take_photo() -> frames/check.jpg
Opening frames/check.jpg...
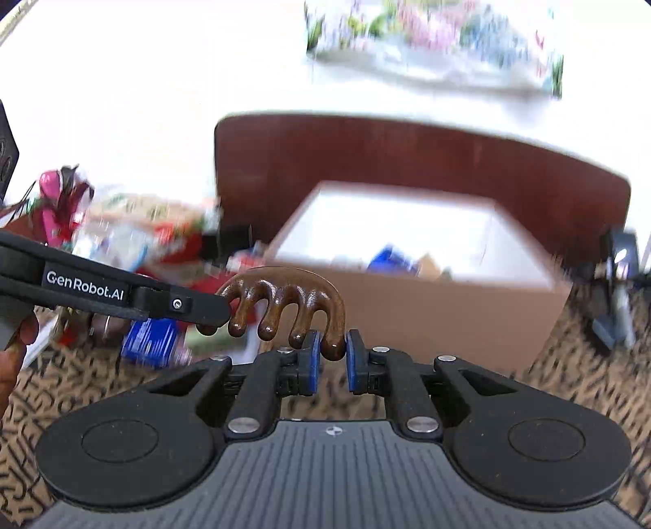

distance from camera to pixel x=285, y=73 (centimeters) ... 39.3
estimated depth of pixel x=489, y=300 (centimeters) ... 23.2
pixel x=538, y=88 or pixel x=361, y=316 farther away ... pixel x=538, y=88
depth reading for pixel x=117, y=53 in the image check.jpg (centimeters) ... 39.9
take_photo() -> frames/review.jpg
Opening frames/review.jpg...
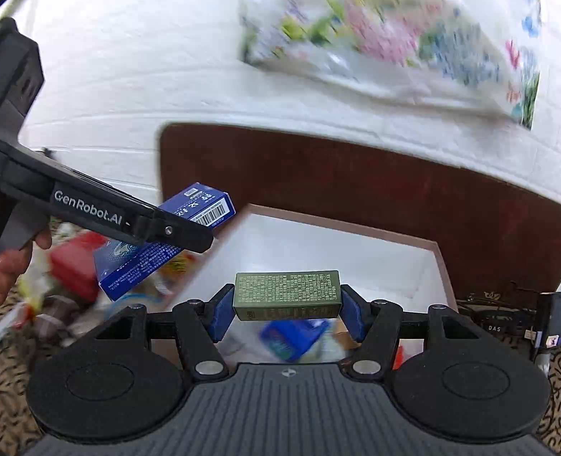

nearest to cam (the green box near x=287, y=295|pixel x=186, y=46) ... green box near x=287, y=295
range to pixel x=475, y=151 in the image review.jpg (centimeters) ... 27.7
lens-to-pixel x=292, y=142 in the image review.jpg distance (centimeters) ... 32.4
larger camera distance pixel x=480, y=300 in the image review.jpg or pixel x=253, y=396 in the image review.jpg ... pixel x=480, y=300 in the image review.jpg
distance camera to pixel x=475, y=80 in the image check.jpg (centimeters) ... 34.1
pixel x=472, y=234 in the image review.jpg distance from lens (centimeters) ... 30.0
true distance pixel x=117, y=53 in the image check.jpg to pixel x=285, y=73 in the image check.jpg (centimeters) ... 42.1
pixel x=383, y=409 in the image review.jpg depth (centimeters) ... 4.3
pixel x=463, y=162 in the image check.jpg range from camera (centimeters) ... 40.2
